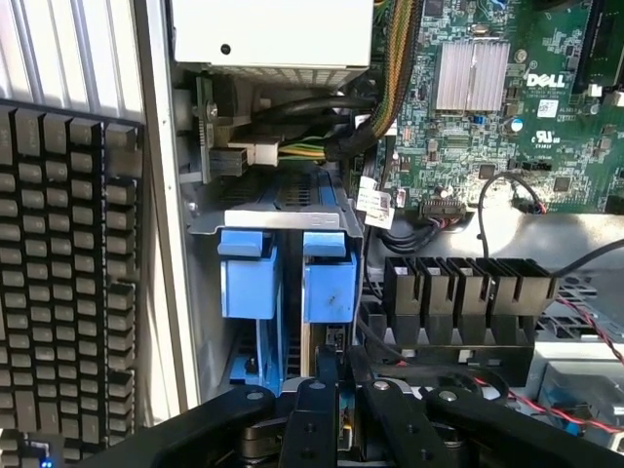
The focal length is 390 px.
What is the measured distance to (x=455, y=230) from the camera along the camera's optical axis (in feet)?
1.00

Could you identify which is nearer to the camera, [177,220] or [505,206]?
[177,220]

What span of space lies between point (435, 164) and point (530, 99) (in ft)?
0.25

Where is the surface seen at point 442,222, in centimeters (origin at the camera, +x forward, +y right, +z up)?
(28.8, 9.8, 1.2)

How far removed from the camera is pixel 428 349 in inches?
9.22

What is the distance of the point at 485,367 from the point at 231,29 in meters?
0.23

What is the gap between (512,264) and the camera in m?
0.25

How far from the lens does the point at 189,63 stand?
5.02 inches

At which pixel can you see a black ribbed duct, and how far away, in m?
[463, 292], 0.230 m

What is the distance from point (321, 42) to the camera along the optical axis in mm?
121

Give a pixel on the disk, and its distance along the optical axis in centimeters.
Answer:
[331,282], 15.7 centimeters

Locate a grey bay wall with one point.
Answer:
[185,195]

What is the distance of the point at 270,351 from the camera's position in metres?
0.21

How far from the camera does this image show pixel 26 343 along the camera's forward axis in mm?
316

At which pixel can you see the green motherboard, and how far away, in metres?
(487, 97), 0.256 metres

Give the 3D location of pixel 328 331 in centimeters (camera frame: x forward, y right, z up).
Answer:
(17.0, 0.7, -4.2)

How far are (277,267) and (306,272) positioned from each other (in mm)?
21

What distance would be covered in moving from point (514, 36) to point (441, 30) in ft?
0.16

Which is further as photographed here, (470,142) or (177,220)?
(470,142)

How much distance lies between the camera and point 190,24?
11.9 cm
